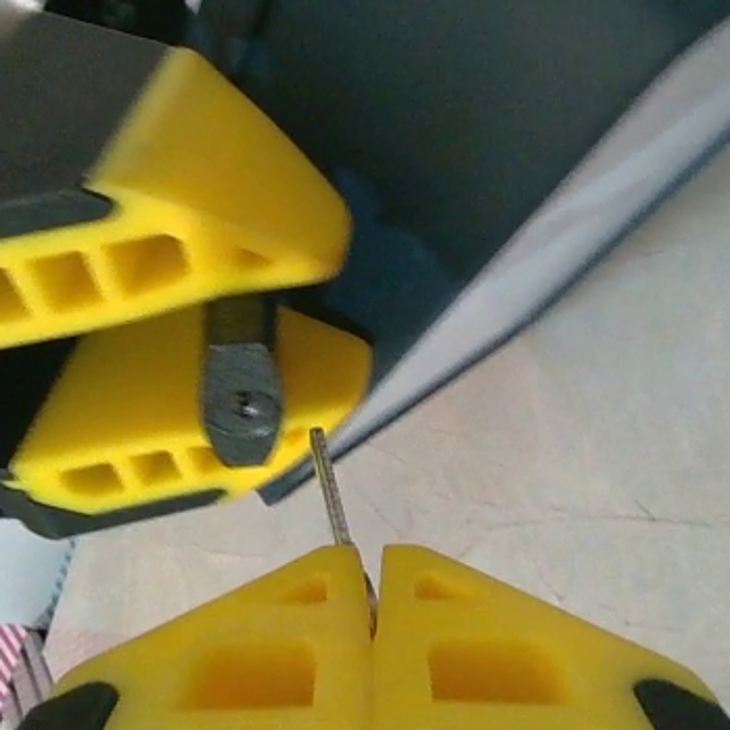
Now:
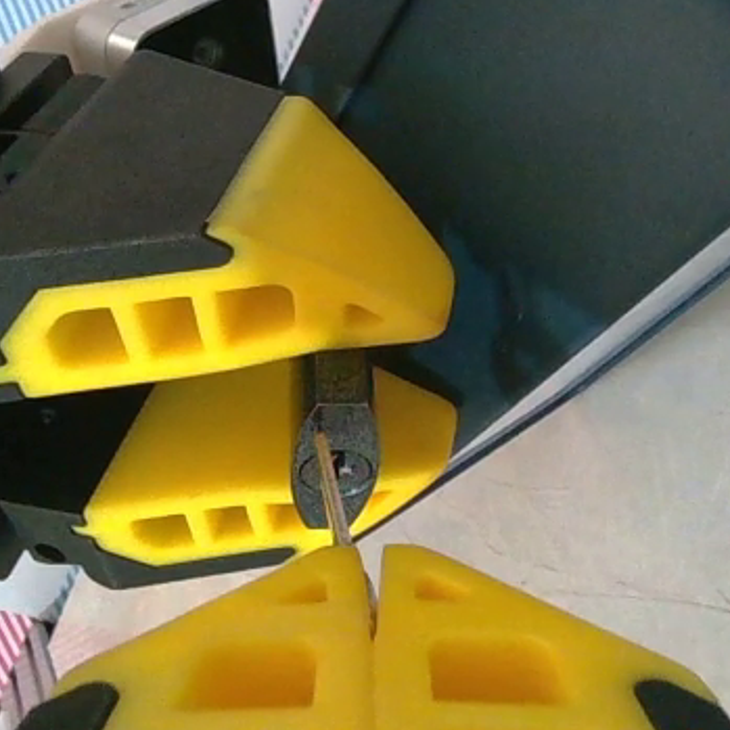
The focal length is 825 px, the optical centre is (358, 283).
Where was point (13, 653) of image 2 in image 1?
[10, 664]
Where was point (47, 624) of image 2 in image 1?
[40, 631]
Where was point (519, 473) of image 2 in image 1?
[458, 420]
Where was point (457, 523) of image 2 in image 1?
[407, 476]
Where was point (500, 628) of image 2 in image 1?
on the gripper
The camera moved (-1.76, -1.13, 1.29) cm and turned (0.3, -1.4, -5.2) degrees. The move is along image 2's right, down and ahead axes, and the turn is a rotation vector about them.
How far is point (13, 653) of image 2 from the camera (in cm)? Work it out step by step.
In image 1: (10, 664)
Lens distortion: small
Corrected for the turn = (10, 664) rotated by (-0.3, 1.4, 5.2) degrees = (0, 633)
Parallax in y = 633 − 653 = -20 px
Pixels from centre = 633 − 283 = 350 px
Depth = (focal length × move down − pixels from centre × move ahead) / parallax = (825 × (-1.13) − 350 × 1.29) / (-20) = (-932.25 − 451.5) / (-20) = -1383.75 / (-20) = 69.2 cm
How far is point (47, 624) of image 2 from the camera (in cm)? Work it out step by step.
In image 1: (40, 631)
Lens distortion: small
Corrected for the turn = (40, 631) rotated by (-0.3, 1.4, 5.2) degrees = (32, 604)
Parallax in y = 604 − 624 = -20 px
Pixels from centre = 604 − 283 = 321 px
Depth = (focal length × move down − pixels from centre × move ahead) / parallax = (825 × (-1.13) − 321 × 1.29) / (-20) = (-932.25 − 414.09) / (-20) = -1346.34 / (-20) = 67.3 cm
